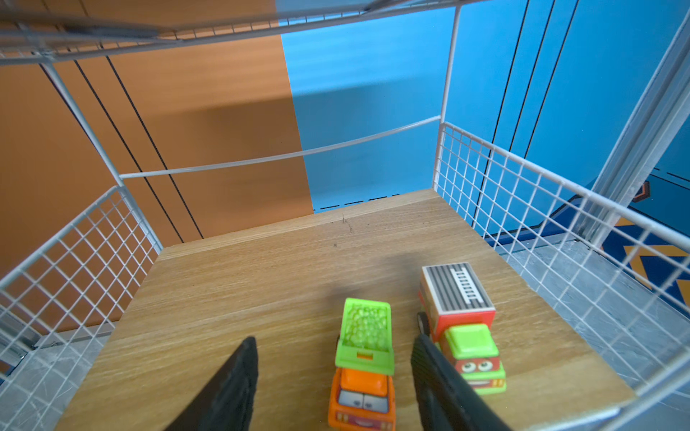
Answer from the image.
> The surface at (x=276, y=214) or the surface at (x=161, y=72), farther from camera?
I'd go with the surface at (x=276, y=214).
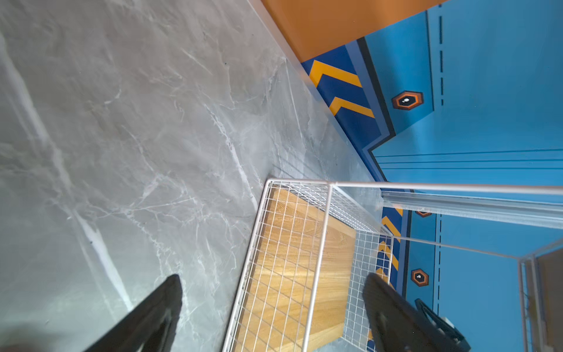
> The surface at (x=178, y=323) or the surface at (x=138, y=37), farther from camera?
I'd go with the surface at (x=178, y=323).
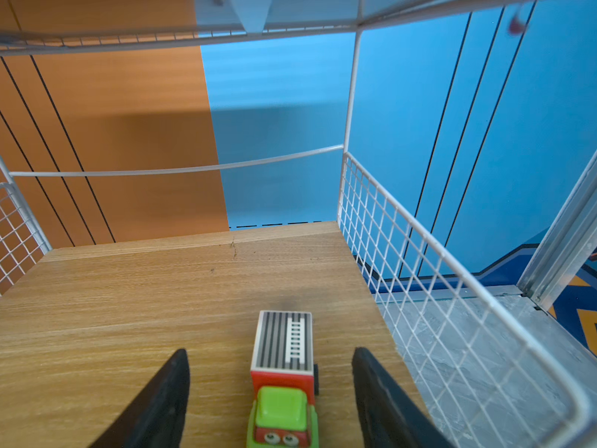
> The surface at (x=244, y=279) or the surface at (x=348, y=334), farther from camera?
I'd go with the surface at (x=244, y=279).
